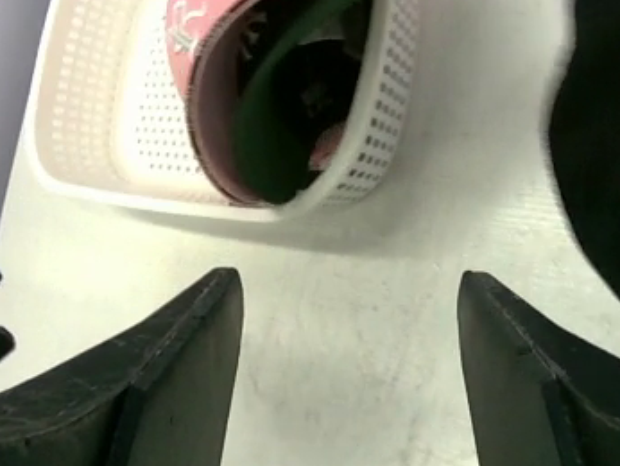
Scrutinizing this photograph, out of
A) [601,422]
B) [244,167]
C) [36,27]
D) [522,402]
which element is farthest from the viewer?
[36,27]

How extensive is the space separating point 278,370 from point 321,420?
5.1cm

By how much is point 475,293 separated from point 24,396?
77 millimetres

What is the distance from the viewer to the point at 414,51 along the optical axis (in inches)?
19.09

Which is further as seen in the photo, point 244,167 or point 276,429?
point 276,429

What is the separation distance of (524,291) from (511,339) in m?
0.34

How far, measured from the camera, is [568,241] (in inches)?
16.18

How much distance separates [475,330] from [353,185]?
336mm

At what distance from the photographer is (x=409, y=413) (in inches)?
18.15

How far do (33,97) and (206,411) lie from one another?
568 millimetres

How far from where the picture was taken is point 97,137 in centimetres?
65.5

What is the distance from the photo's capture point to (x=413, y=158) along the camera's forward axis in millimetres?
482

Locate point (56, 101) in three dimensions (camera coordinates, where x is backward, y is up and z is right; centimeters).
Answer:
(-62.9, 11.7, -22.4)

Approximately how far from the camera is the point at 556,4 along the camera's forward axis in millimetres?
431

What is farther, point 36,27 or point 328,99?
point 36,27

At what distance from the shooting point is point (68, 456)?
0.07m

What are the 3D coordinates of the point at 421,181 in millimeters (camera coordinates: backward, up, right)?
(-476, 35, 76)

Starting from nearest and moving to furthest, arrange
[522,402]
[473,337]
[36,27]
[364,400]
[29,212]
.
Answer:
[522,402]
[473,337]
[364,400]
[29,212]
[36,27]

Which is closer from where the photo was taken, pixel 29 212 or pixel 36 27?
pixel 29 212

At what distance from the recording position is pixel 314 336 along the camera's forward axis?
1.686ft

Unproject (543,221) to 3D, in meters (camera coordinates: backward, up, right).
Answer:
(-0.421, 0.007, 0.142)

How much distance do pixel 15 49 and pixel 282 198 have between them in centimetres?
54.8

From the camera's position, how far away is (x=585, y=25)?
0.645 feet
